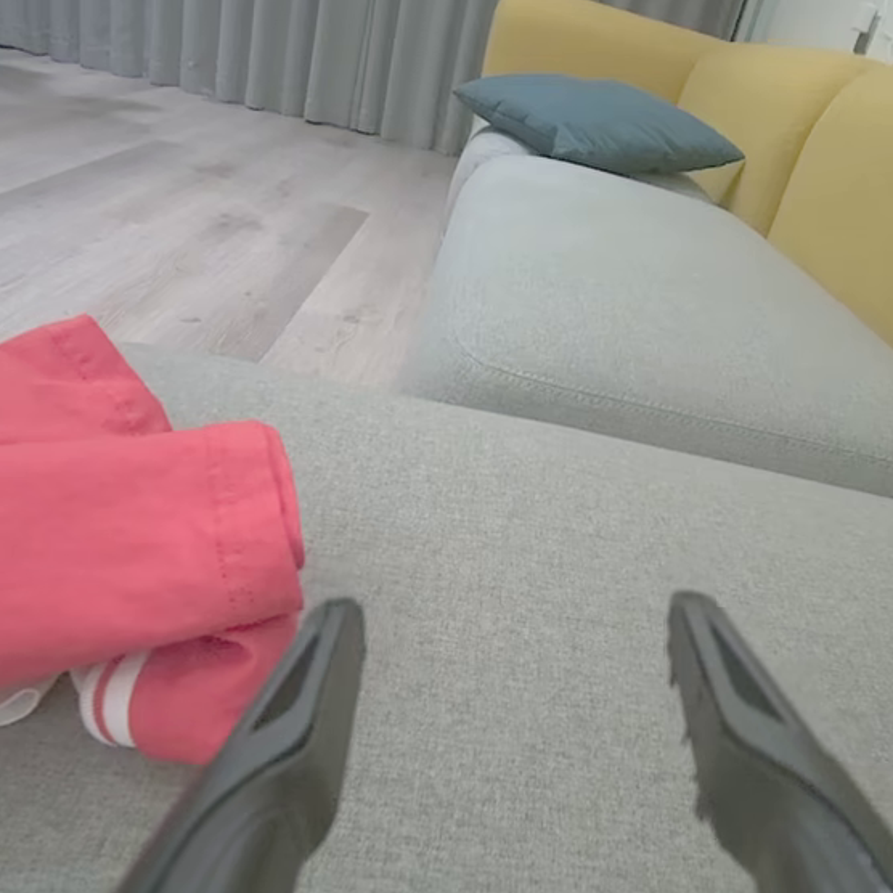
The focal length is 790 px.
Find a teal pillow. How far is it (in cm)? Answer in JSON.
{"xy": [585, 121], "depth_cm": 155.1}
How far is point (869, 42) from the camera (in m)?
1.968
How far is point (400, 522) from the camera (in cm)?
32.5
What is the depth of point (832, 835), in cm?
6.7
